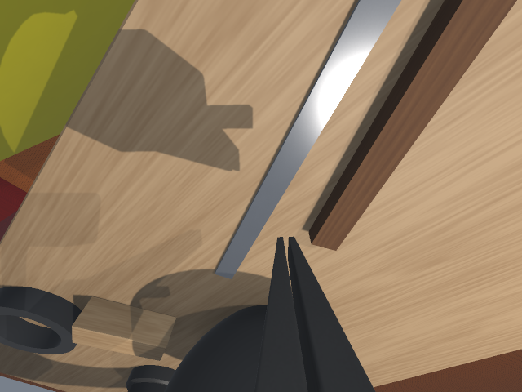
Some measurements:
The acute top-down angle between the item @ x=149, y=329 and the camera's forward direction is 69°.
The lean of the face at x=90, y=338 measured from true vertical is 90°.
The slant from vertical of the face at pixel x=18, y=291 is 0°.
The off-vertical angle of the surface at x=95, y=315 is 0°.
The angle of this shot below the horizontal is 56°.
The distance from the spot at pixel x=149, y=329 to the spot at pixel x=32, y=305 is 12.4 cm.
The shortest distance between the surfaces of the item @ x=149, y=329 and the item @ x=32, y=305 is 1.1 cm.
